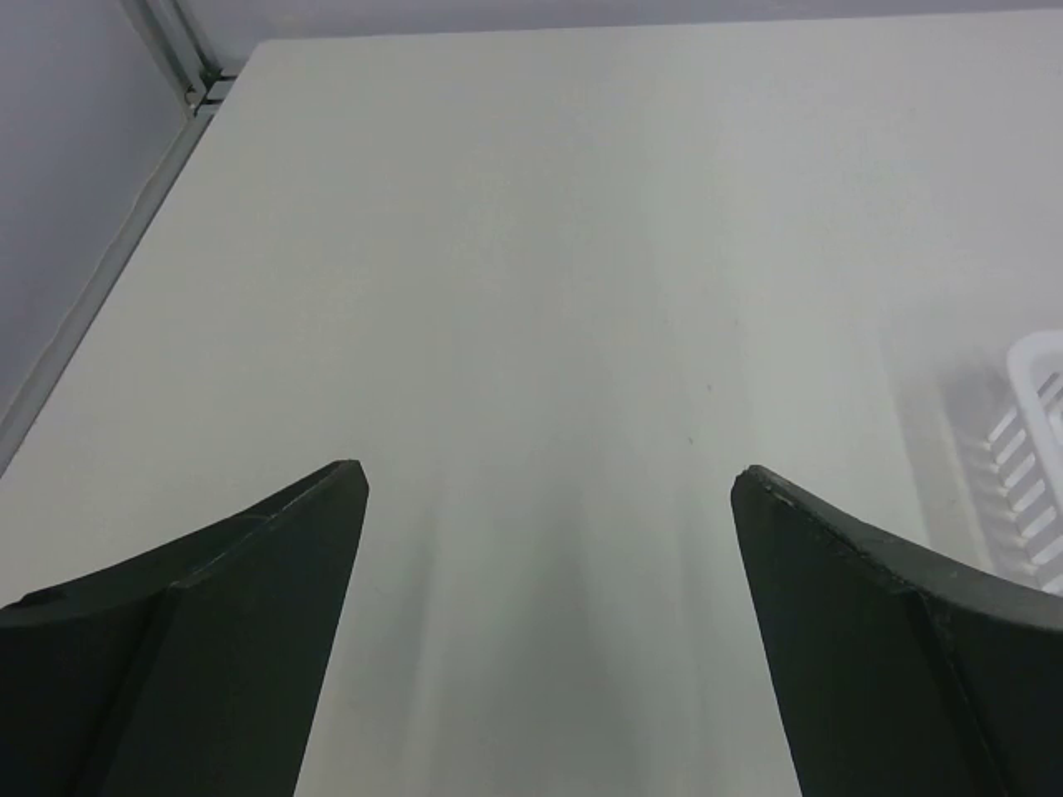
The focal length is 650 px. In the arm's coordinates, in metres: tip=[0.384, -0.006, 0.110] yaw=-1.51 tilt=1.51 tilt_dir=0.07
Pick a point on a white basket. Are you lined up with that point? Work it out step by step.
White basket: at (1035, 510)
Where the gripper would land, going straight down: (565, 619)
Error right in the picture ≈ 0.166 m
Error up in the picture ≈ 0.031 m
Picture right, in the arm's axes = (cos(yaw), sin(yaw)) = (cos(-1.51), sin(-1.51)) = (0.061, -0.998)
Picture up, in the arm's axes = (-sin(yaw), cos(yaw)) = (0.998, 0.061)
Move = error right × picture right + error up × picture up = 0.166 × (0.061, -0.998) + 0.031 × (0.998, 0.061) = (0.041, -0.164) m
Target = tip + move = (0.384, -0.006) + (0.041, -0.164) = (0.425, -0.170) m
Length of the move = √(0.041² + (-0.164)²) = 0.169 m
Lined up (within 0.02 m)? 0.169 ≥ 0.02, so no
